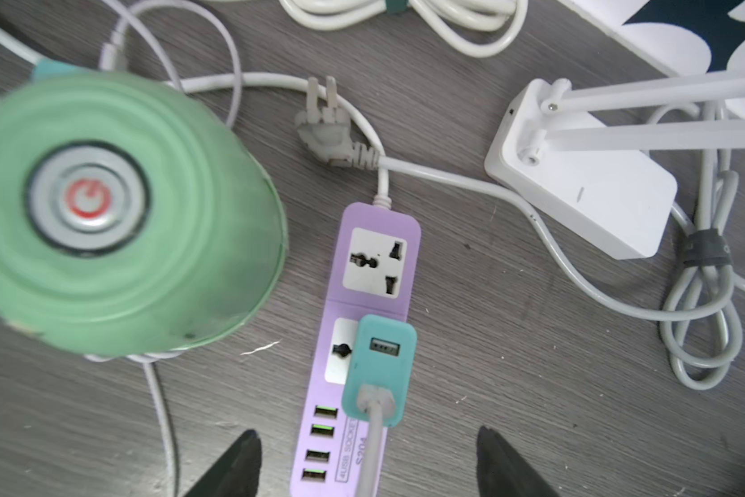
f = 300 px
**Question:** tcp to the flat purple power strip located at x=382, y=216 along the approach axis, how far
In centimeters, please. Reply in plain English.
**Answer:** Counting only the direction the gripper points, the flat purple power strip located at x=382, y=216 is ahead of the jaw tips by 10.4 centimeters.

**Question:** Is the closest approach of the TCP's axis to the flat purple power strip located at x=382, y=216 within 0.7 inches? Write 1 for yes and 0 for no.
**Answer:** 0

